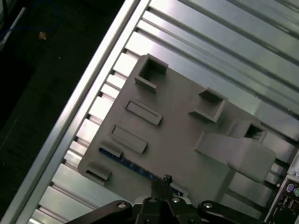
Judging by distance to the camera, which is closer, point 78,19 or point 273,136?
point 273,136

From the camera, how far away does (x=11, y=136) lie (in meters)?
1.07

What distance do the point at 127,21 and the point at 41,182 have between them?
29.1cm

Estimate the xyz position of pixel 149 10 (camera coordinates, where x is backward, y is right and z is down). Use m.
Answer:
(-0.303, 0.001, -0.172)

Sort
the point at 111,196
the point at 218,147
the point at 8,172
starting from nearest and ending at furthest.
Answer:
1. the point at 218,147
2. the point at 111,196
3. the point at 8,172

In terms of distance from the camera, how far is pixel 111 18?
1.10 m

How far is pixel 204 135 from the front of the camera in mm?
277

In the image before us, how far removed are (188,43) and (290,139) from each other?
0.747ft

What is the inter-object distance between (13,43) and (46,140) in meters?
1.14

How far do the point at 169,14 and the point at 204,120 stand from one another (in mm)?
180

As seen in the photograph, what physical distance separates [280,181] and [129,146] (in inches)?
9.67

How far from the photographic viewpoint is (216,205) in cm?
11.1

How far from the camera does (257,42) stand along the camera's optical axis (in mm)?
300

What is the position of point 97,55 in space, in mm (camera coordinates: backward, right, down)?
(-292, -81, -94)

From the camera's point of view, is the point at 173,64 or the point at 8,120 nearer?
the point at 173,64

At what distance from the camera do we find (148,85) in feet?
0.81

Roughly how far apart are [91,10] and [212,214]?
49.74 inches

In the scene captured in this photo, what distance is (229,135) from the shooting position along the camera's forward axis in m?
0.28

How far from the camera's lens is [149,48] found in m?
0.29

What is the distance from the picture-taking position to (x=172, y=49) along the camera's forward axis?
0.979 feet

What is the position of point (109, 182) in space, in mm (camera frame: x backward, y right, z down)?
(-280, -60, 103)

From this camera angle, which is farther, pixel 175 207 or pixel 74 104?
pixel 74 104

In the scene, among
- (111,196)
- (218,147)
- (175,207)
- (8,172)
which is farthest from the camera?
(8,172)
